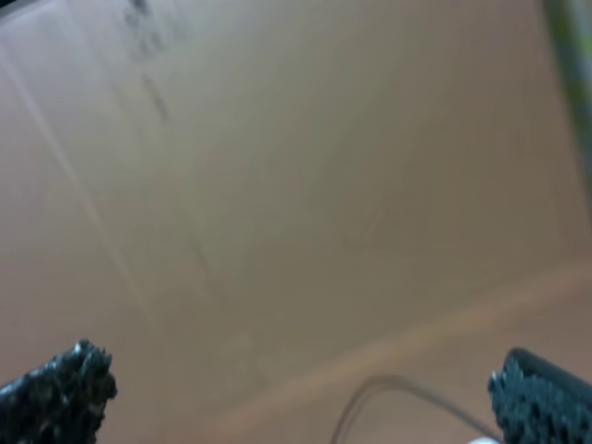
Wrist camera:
Operator: Distance of the spot at pixel x=78, y=246 from the lens, in centimetres? A rough figure will do. Tell me briefly.
Robot: 70 cm from the camera.
Operator: Looking at this photo, what's the depth of the spot at pixel x=257, y=82, in centimetres? A rough figure will do. Tell me briefly.
Robot: The camera is 64 cm from the spot at pixel x=257, y=82.
Operator: Determine the distance from the spot at pixel x=259, y=33 to the spot at pixel x=78, y=246. Give it in centimetres. A rough figure will do. Tell me briefly.
Robot: About 47 cm apart.
Operator: need distance the spot at pixel x=257, y=82 to the spot at pixel x=546, y=284
Give it in centimetres. A rough figure will do. Tell me briefly.
Robot: Straight line: 59 cm.
Operator: How long would a straight line from the spot at pixel x=218, y=329 to the spot at pixel x=350, y=102 be, in centimetres? A rough figure will do. Tell me briefly.
Robot: About 45 cm, straight-line.
Operator: is the spot at pixel x=546, y=284 further away than 100 cm from cam
(yes/no)
Robot: no
Operator: what depth is the spot at pixel x=350, y=102 at
Give it in centimetres. A rough figure will do. Tell me briefly.
Robot: Roughly 64 cm from the viewpoint.
Operator: For this image, is the spot at pixel x=83, y=130 less than 42 cm away from the camera? (yes/no)
Robot: no
